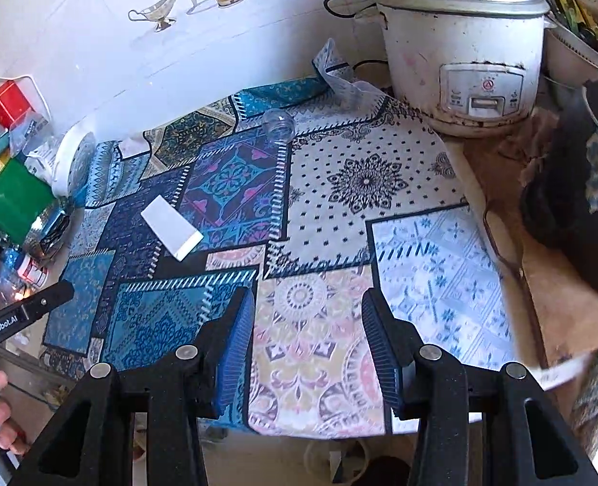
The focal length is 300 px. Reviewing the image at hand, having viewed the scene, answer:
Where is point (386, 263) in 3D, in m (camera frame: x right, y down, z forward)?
(0.091, 0.022, 0.299)

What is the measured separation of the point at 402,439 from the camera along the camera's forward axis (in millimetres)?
717

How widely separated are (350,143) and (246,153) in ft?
0.60

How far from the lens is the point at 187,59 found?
47.8 cm

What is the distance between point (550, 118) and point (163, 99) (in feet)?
2.34

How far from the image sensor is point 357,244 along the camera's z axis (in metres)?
0.32

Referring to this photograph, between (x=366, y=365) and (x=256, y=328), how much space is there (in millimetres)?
121

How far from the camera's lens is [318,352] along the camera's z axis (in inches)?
10.68

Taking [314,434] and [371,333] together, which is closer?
[371,333]

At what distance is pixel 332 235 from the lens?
1.116 feet

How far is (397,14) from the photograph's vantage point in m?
0.26

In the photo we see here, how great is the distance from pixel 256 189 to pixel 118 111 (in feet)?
1.51

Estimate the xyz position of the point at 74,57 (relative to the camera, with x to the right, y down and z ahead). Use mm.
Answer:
(-518, -408, 427)

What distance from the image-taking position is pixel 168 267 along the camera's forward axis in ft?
1.30

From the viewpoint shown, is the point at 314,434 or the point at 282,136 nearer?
the point at 314,434

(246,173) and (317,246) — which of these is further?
(246,173)

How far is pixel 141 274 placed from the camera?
1.340 feet
